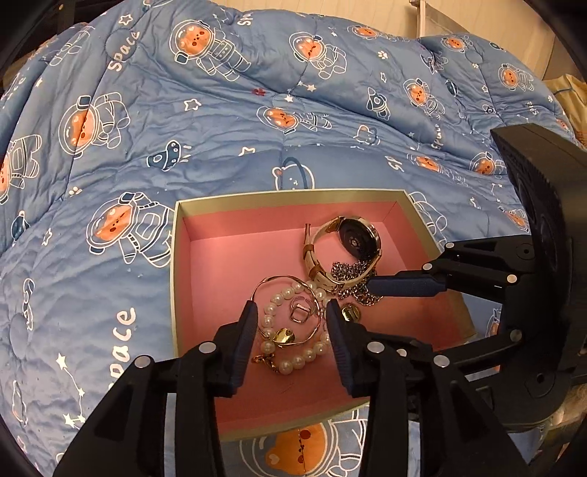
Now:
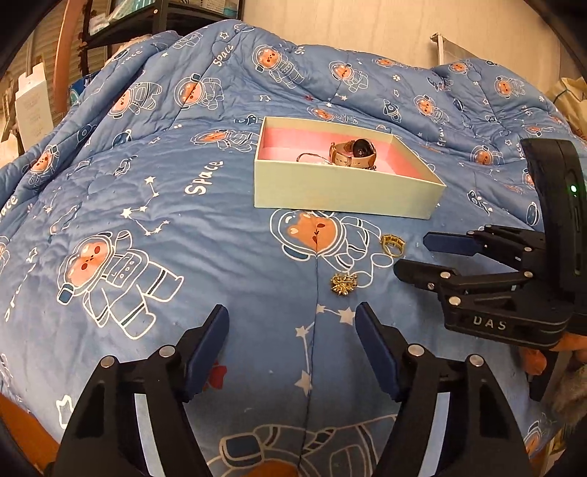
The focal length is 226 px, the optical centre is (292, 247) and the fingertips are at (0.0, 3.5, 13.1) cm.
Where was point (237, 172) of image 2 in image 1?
[158, 340]
